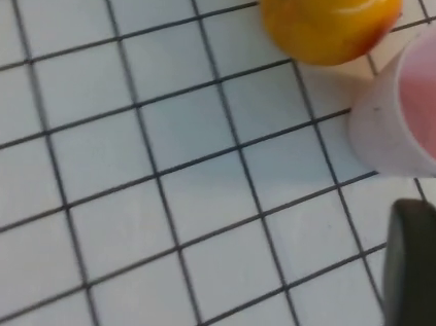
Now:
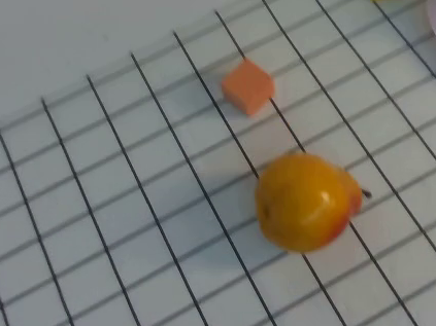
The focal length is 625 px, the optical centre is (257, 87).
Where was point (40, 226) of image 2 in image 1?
out of view
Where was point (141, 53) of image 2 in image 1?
out of view
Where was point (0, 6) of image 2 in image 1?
out of view
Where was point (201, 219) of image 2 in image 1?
out of view
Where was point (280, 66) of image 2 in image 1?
out of view
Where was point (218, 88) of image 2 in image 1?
out of view
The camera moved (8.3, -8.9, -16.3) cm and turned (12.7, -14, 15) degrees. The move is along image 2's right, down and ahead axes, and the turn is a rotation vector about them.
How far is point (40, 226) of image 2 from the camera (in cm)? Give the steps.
Match in image 1: out of view, so can't triangulate
Estimated depth ≈ 55.2 cm
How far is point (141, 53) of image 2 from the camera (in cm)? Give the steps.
Match in image 1: out of view, so can't triangulate
Estimated depth ≈ 62.6 cm
